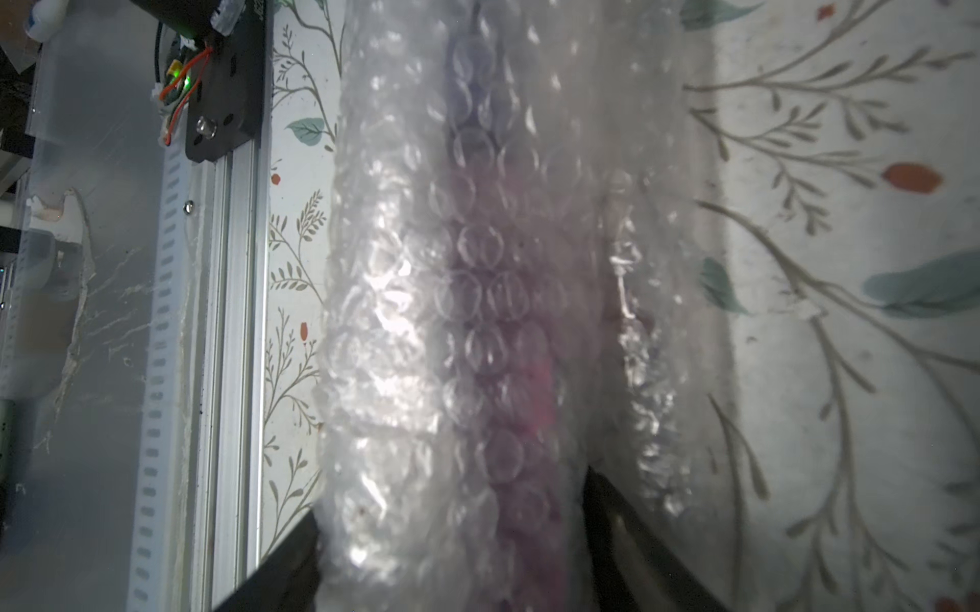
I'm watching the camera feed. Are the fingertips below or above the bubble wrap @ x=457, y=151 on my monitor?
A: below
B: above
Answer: A
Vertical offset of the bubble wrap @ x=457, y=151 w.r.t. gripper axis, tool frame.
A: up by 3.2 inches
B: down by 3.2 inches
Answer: A
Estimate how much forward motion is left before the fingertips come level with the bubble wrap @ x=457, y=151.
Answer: 0.6 inches.
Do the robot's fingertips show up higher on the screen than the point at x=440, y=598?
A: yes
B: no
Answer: A
